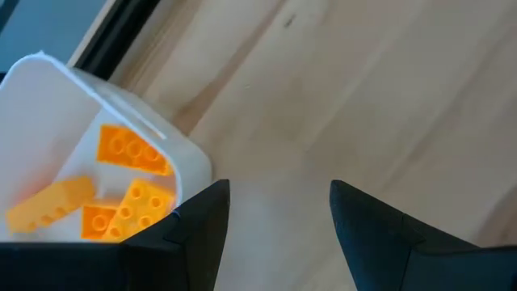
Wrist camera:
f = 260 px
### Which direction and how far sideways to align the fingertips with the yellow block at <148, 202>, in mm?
Approximately 94 mm left.

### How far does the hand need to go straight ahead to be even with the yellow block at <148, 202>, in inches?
It's 2.8 in.

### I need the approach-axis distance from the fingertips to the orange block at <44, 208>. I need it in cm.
It's 9.0 cm.

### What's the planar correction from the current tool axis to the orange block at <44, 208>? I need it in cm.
The gripper should go 19.3 cm left and 6.7 cm down.

